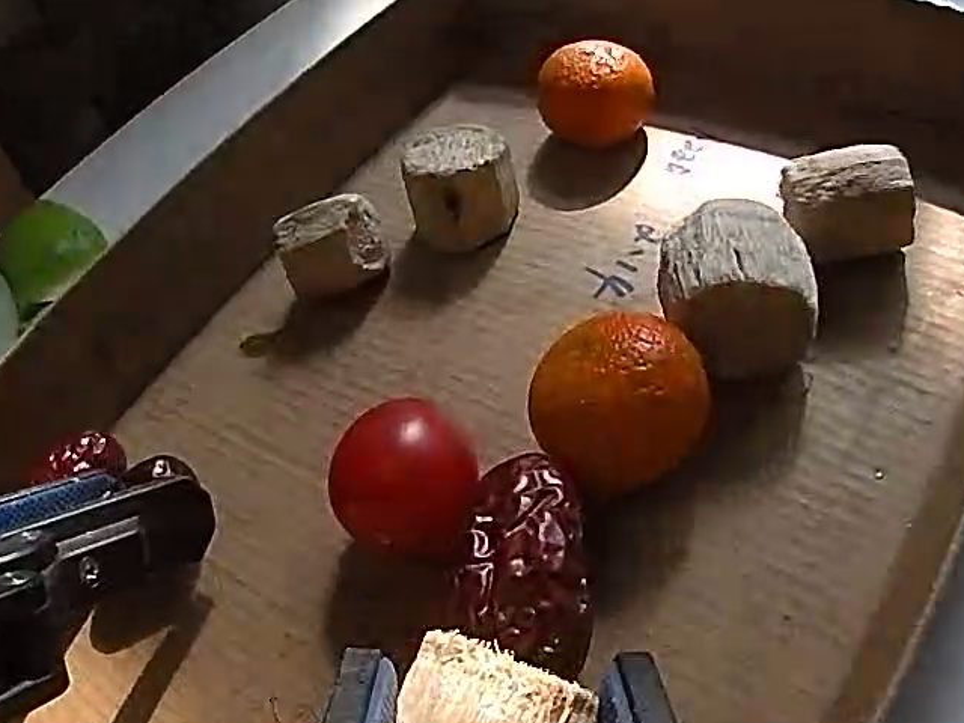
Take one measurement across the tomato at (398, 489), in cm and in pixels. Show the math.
True span ≈ 3.1 cm
Endpoints: (379, 553), (426, 399)
Apparent span = √((426 - 379)² + (553 - 399)²) = 161 px
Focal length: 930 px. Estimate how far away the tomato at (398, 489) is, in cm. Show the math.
Depth = focal length × true span / apparent span = 930 × 3.1 / 161 = 17.9 cm
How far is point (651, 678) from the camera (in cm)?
11.2
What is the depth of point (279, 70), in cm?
31.0
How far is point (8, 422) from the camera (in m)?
0.218
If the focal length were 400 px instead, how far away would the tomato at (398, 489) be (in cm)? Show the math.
Depth = focal length × true span / apparent span = 400 × 3.1 / 161 = 7.7 cm
